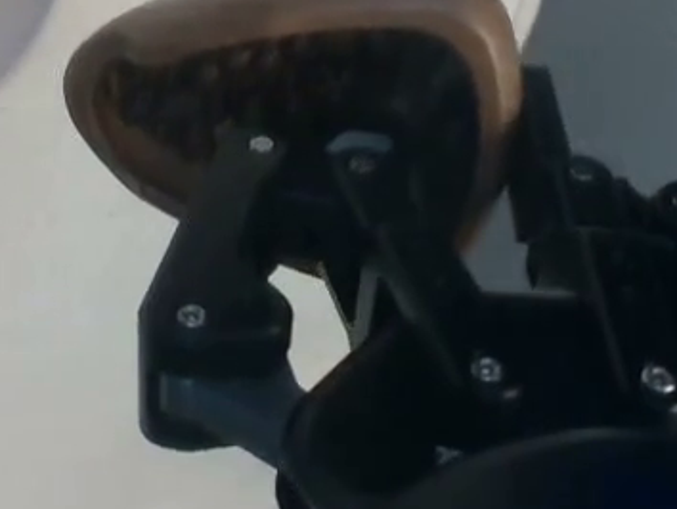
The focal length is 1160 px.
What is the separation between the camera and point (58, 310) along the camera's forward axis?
1.580ft

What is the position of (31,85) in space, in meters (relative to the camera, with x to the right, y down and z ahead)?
(-0.109, -0.060, 0.417)

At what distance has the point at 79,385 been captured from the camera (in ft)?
1.676

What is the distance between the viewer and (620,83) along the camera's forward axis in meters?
1.111

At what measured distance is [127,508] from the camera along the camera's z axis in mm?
576

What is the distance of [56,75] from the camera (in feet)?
1.380

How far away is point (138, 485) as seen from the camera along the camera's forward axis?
571 millimetres

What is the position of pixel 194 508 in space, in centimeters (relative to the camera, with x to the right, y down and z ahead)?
(-7.6, 13.3, 60.8)

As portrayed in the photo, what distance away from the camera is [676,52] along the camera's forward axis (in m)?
1.069

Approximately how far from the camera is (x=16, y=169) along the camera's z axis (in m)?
0.432

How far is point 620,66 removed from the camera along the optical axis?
110.7 centimetres
